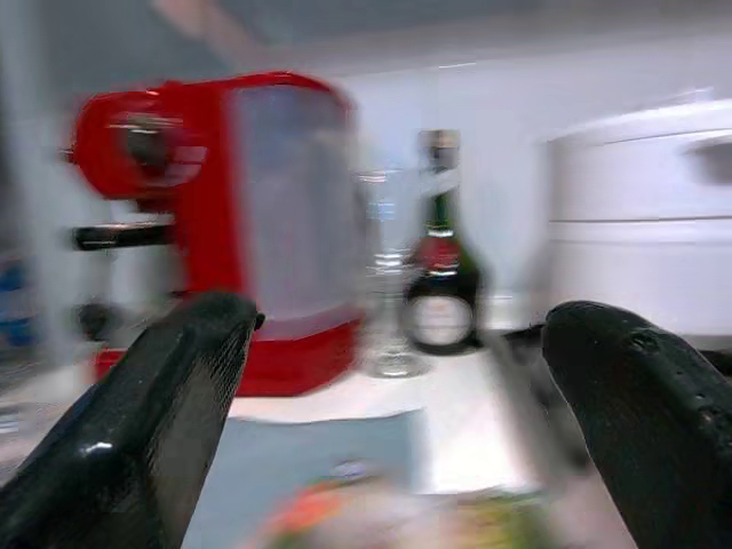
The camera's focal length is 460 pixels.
| farther from viewpoint the spot at (423, 263) vs the spot at (691, 420) | The spot at (423, 263) |
| the dark bottle @ (440, 275) depth | 475 mm |
| the spot at (681, 175) depth value | 301 mm |
| depth order the spot at (327, 101) vs the spot at (470, 429) - farther | The spot at (327, 101) |
| the spot at (214, 175) z distance from camera | 391 mm |
| depth reading for the spot at (702, 406) | 61 mm |
